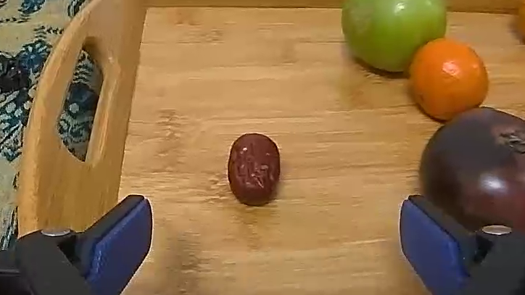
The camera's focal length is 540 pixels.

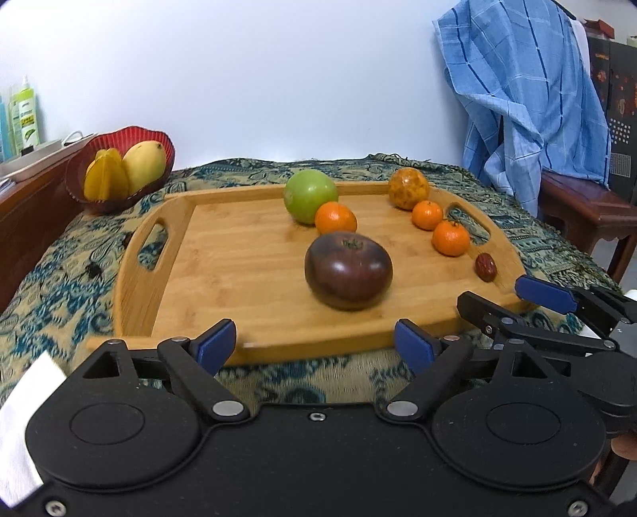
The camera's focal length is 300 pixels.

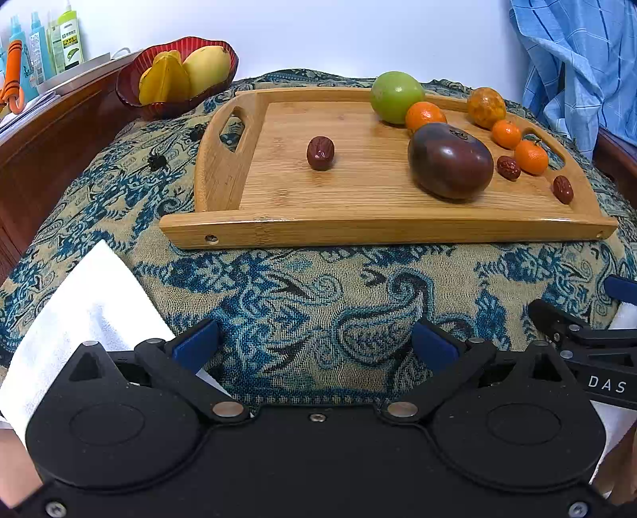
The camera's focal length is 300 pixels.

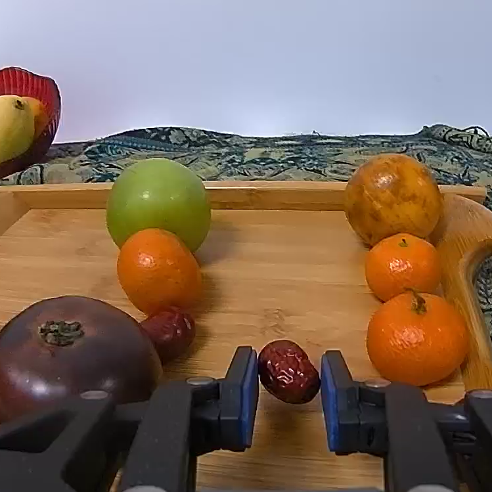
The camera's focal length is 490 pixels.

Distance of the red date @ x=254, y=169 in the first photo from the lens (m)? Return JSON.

{"estimate_m": 0.217}

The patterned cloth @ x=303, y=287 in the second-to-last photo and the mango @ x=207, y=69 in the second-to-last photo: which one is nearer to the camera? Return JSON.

{"estimate": "patterned cloth"}

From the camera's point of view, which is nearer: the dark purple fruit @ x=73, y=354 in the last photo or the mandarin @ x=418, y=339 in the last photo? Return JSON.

{"estimate": "dark purple fruit"}

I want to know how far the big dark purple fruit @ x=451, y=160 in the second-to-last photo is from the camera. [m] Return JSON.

{"estimate_m": 0.177}

